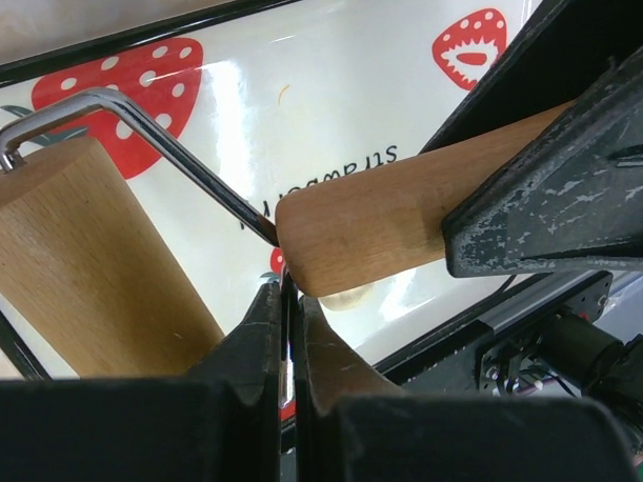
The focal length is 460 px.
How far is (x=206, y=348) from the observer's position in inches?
4.95

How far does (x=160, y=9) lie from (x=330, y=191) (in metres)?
0.13

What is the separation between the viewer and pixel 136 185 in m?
0.21

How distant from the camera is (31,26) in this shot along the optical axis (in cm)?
16.1

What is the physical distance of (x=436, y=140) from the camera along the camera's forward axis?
122 mm

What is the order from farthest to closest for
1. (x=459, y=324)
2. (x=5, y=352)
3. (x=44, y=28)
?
(x=459, y=324) → (x=5, y=352) → (x=44, y=28)

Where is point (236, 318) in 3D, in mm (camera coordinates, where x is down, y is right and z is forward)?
(47, -52, 274)

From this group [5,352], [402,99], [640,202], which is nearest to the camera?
[640,202]

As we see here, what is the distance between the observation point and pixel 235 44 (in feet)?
0.67

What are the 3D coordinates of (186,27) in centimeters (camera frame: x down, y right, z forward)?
(-8.6, -5.4, 17.8)

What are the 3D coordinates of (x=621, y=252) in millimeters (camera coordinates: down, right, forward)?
(2, 62, 98)

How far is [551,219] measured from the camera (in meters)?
0.10

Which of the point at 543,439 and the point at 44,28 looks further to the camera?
the point at 44,28

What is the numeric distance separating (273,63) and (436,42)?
0.347 ft

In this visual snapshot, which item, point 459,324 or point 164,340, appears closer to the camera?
point 164,340

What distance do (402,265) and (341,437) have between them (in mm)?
81

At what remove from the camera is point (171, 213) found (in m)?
0.22

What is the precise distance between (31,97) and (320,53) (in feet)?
0.44

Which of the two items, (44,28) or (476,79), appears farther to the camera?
(476,79)

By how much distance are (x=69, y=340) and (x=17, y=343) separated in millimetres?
123

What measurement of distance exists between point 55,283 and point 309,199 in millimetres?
61

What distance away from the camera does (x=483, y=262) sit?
10.2cm

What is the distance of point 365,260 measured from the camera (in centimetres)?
11.0
